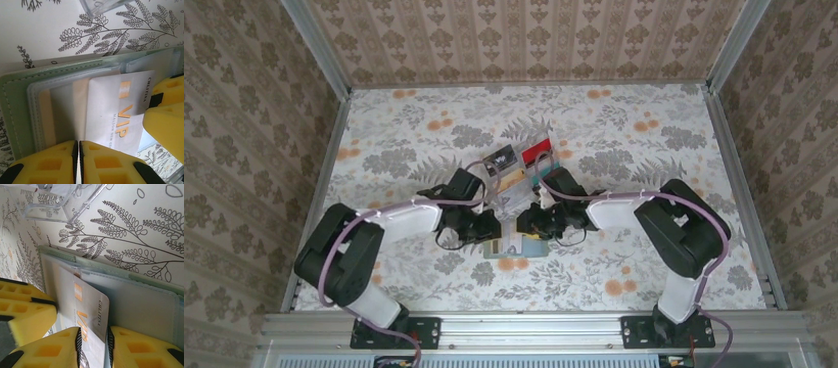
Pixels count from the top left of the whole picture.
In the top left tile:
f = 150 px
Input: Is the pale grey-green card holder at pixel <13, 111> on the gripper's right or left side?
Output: left
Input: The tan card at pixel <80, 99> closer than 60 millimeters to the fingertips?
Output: yes
